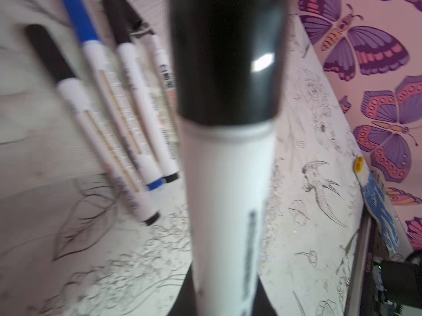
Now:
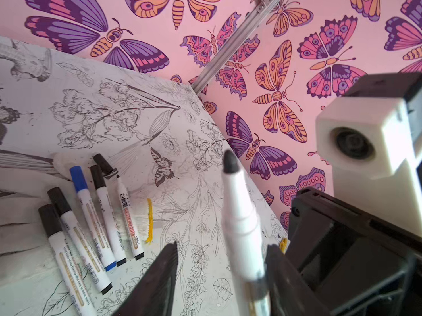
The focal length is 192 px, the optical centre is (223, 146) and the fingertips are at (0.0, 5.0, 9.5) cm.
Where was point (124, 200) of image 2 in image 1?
[167, 77]
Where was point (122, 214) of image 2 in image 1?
[166, 100]
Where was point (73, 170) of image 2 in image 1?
out of view
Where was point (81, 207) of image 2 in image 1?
[93, 74]
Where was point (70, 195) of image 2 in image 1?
[69, 48]
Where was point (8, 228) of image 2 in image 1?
out of view
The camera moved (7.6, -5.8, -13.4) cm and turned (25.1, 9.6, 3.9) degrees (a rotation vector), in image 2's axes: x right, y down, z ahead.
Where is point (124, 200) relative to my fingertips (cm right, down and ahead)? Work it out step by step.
In image 1: (167, 77)
Lens distortion: small, but non-square pixels can throw off triangulation
Depth: about 29.7 cm
Right of the camera: about -15.3 cm
Down from the camera: about 7.9 cm
From the fingertips = (right, down, depth) - fingertips = (-15.3, 7.9, 29.7) - (0.0, 5.0, 9.5) = (-15.3, 2.9, 20.2) cm
Between the fingers? no
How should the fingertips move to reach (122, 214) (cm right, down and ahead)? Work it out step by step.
In image 1: (166, 100)
Lens distortion: small, but non-square pixels can throw off triangulation
Depth: about 29.5 cm
Right of the camera: about -15.4 cm
Down from the camera: about 9.8 cm
From the fingertips = (right, down, depth) - fingertips = (-15.4, 9.8, 29.5) - (0.0, 5.0, 9.5) = (-15.4, 4.8, 20.0) cm
Between the fingers? no
